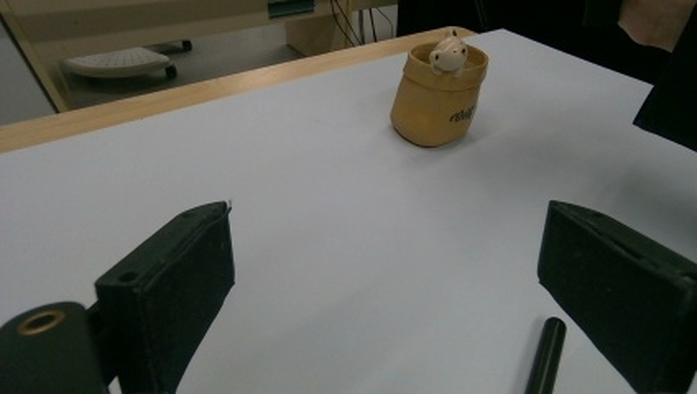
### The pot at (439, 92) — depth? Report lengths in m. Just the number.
0.313

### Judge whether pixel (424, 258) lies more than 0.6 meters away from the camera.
No.

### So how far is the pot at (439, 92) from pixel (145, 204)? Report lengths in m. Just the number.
0.260

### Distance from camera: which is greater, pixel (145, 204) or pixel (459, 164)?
pixel (459, 164)

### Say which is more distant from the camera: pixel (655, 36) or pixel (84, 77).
pixel (84, 77)

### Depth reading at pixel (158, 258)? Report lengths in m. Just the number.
0.066

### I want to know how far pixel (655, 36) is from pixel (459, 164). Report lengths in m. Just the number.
0.162

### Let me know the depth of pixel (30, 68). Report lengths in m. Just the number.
1.082

